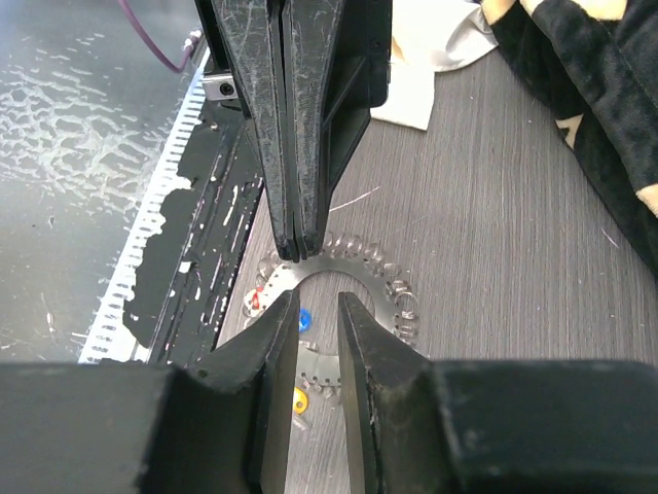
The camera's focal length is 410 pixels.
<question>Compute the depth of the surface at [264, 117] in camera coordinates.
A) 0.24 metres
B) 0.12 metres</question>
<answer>B</answer>
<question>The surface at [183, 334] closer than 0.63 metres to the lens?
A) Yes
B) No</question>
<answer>A</answer>
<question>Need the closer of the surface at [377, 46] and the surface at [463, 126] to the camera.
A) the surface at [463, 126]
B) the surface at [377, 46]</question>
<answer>B</answer>
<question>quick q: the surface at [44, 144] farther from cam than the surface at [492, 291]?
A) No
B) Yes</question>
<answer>B</answer>
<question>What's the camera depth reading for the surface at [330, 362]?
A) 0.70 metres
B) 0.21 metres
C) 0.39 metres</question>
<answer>C</answer>
